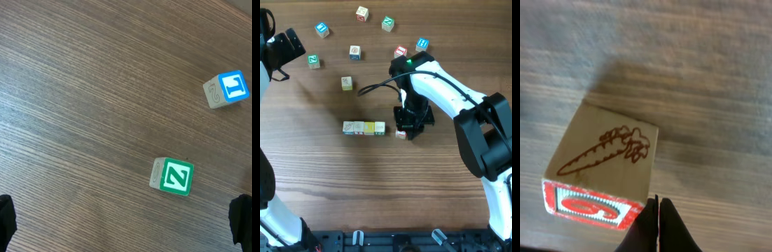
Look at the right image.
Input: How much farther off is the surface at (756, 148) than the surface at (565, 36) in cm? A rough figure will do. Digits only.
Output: 2
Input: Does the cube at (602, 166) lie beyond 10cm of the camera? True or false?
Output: false
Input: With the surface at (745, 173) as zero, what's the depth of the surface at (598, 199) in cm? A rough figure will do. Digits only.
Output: -3
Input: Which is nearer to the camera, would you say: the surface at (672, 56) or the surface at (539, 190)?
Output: surface at (672, 56)
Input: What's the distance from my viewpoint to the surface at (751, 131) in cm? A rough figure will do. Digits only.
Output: 8
